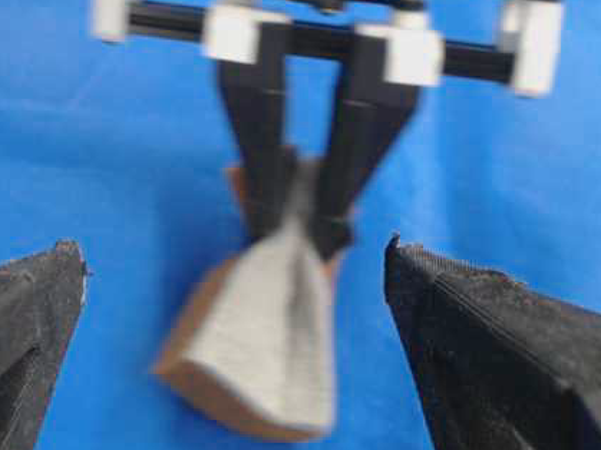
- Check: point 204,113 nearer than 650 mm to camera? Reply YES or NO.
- YES
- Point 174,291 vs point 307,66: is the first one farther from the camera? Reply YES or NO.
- NO
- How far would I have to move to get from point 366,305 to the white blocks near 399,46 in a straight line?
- 112 mm
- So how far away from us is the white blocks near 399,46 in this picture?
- 274 mm
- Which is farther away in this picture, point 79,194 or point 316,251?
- Point 79,194
